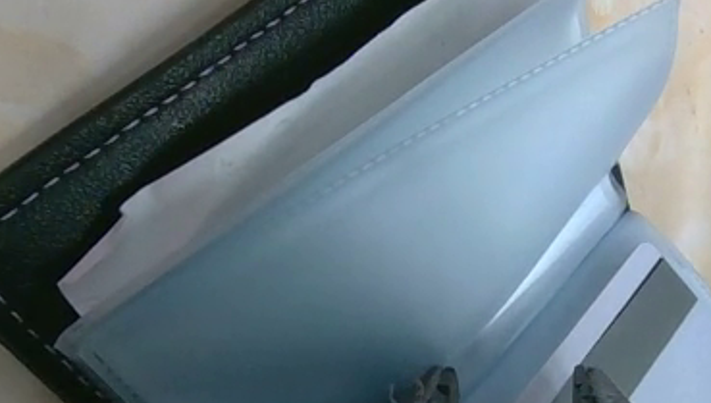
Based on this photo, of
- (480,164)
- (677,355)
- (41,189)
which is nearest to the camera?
(41,189)

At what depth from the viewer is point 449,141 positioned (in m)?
0.131

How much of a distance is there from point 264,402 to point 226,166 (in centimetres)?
3.5

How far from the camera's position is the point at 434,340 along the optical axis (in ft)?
0.460

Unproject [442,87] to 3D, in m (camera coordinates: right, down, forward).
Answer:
(0.014, -0.017, 0.130)

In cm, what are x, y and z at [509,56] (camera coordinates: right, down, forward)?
(2.5, -2.4, 13.6)

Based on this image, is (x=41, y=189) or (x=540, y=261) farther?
(x=540, y=261)

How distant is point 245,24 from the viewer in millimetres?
122

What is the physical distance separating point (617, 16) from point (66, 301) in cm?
12.0

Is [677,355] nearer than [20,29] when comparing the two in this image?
No

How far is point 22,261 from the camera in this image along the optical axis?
0.108 m

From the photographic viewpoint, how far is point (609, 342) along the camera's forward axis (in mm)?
155

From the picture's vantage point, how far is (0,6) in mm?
109

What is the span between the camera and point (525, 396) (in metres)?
0.146

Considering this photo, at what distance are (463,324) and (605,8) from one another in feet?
0.245

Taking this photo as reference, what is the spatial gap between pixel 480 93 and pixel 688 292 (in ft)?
0.225

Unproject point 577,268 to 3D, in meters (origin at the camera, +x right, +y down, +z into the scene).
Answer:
(0.044, 0.013, 0.159)

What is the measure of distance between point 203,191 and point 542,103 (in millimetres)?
56

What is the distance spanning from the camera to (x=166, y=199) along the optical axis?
0.378 ft

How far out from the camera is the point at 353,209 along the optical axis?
126 millimetres

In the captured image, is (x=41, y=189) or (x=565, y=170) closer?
(x=41, y=189)

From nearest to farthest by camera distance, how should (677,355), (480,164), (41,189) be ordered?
(41,189) < (480,164) < (677,355)
